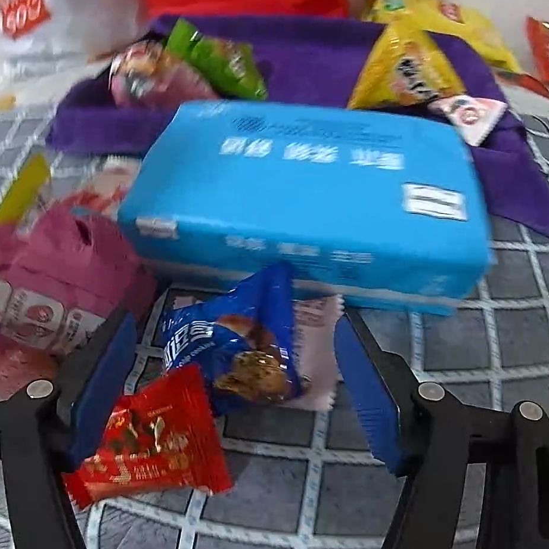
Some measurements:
| depth at the grey checked bed cover | 10.7 cm |
| farther item, the blue tissue pack located at <371, 202> vs the purple cloth-lined tray | the purple cloth-lined tray |
| grip width for the blue tissue pack located at <371, 202> | 9.0 cm |
